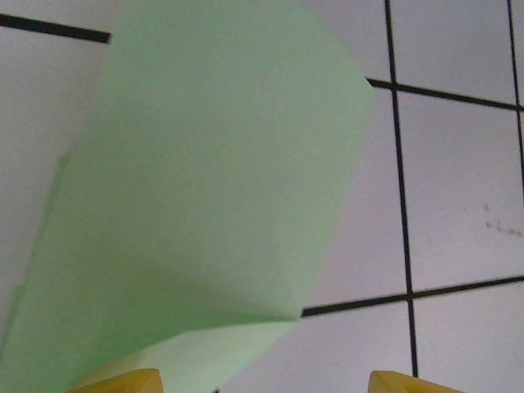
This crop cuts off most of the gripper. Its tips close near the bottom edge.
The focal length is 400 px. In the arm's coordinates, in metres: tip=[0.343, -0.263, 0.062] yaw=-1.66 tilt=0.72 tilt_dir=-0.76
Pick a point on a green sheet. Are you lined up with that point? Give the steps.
Green sheet: pixel (193, 206)
Spot straight below the gripper: (192, 352)
Error right in the picture ≈ -0.001 m
Error up in the picture ≈ 0.051 m
Picture right, in the arm's axes = (cos(yaw), sin(yaw)) = (cos(-1.66), sin(-1.66)) = (-0.089, -0.996)
Picture up, in the arm's axes = (-sin(yaw), cos(yaw)) = (0.996, -0.089)
Move = error right × picture right + error up × picture up = -0.001 × (-0.089, -0.996) + 0.051 × (0.996, -0.089) = (0.051, -0.004) m
Goal = tip + move = (0.343, -0.263) + (0.051, -0.004) = (0.394, -0.267) m
Distance to move = √(0.051² + (-0.004)²) = 0.051 m
Lined up (within 0.02 m)? 0.051 ≥ 0.02, so no
